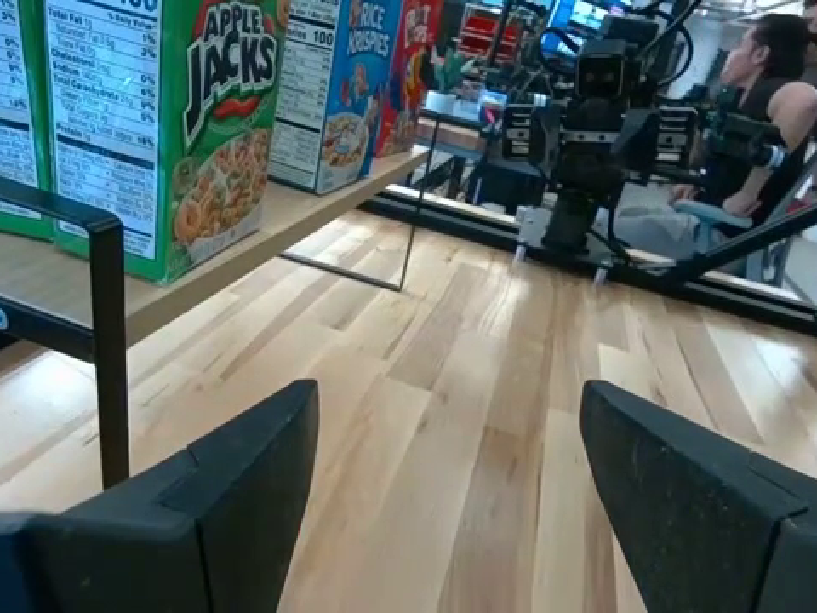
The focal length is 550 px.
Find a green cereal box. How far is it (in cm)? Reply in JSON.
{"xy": [162, 65], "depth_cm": 15.2}
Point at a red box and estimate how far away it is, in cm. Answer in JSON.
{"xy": [394, 145], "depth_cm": 44.0}
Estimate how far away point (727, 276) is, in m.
0.754
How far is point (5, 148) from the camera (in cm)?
17.4
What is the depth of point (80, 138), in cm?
16.6
